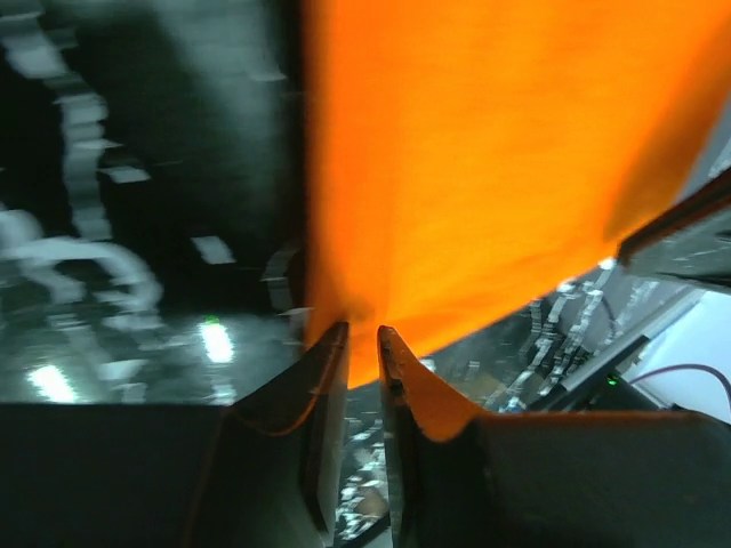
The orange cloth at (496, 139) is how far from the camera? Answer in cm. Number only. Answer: 13.4
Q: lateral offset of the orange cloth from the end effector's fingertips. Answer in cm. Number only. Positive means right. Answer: 4.1
